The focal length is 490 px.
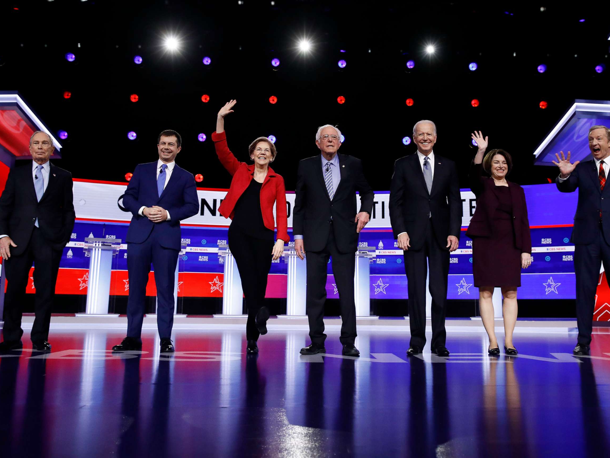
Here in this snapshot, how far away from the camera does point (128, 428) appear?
46.1 inches

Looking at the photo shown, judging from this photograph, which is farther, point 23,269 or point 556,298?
point 556,298

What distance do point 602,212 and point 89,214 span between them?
761 cm

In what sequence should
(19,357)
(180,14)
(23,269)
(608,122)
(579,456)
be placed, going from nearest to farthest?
(579,456)
(19,357)
(23,269)
(608,122)
(180,14)

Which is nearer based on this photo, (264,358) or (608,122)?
(264,358)

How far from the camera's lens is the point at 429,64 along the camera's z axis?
8.68 metres

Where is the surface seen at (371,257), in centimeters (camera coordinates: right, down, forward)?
(100, 42, 727)

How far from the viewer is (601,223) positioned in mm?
3267

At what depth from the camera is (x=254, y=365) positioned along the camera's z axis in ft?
7.92

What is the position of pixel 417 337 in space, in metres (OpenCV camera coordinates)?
(0.69, 0.67, 3.01)

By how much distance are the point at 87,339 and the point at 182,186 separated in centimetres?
161

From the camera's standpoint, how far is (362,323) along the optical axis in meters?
6.48

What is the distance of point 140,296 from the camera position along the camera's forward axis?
124 inches

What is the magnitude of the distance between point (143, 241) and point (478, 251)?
2151 mm

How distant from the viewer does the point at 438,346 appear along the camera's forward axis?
2.92 metres

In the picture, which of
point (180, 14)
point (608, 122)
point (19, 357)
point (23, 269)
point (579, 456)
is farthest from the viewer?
point (180, 14)

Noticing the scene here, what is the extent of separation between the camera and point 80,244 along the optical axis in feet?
26.9

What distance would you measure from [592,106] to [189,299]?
670 centimetres

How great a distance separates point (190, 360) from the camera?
2567 mm

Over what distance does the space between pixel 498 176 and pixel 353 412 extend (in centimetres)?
236

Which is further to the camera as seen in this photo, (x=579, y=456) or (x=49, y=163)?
(x=49, y=163)

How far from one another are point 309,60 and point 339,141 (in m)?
6.14

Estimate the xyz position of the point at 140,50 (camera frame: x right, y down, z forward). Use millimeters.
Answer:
(-2788, -3034, 8386)
